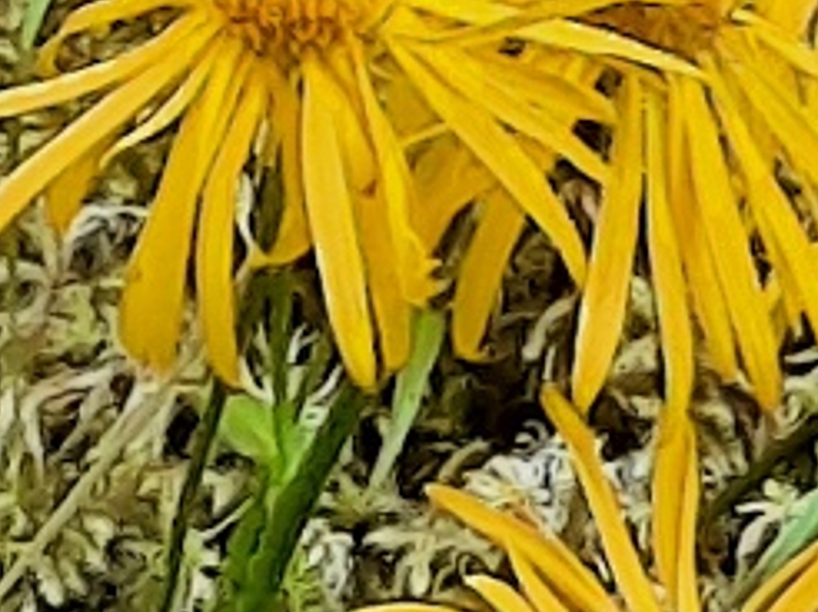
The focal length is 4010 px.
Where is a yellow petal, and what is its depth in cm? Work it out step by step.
Location: (613, 251)
Edges: (586, 407), (636, 78)
Size in the image = sqrt((636 - 586)^2 + (407 - 78)^2) = 333 px
Real size ≈ 2.2 cm
Distance = focal length * real size / size in the image = 4010 * 2.2 / 333 = 26.5 cm
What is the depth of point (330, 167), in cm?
24.8
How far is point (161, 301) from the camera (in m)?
0.248
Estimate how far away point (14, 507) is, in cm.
34.9
